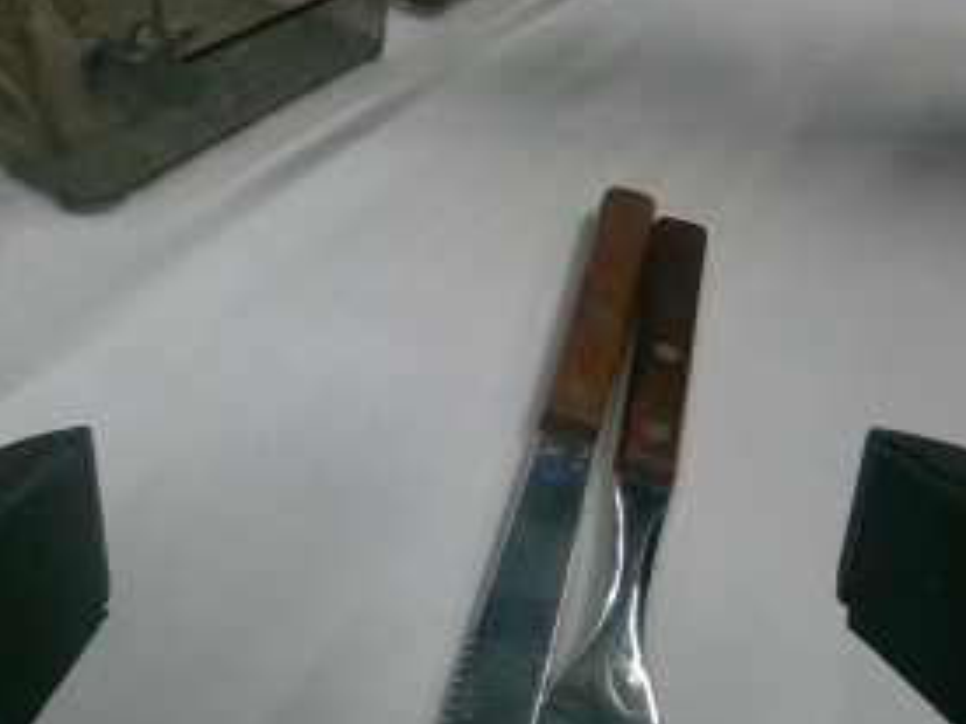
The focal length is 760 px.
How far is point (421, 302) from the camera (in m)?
0.204
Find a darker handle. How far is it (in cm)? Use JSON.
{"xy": [589, 358], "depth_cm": 18.2}
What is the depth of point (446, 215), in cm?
23.2
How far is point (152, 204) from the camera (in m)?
0.218
